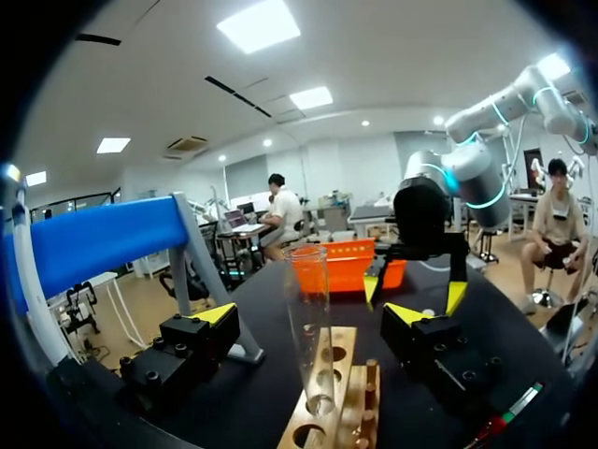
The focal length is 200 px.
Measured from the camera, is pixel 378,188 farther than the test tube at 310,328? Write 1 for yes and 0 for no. 1
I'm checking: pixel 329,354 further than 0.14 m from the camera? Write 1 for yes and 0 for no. 0
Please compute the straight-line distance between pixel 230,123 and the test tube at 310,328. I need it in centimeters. distance from pixel 230,123 to the test tube at 310,328 is roughly 382.6 cm
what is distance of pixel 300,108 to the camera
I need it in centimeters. Pixel 300,108 appears at a camera distance of 292.0 cm.
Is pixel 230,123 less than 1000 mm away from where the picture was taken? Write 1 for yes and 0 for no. 0
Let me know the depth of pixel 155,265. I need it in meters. From where the picture was taken, pixel 155,265 is about 3.311 m away.
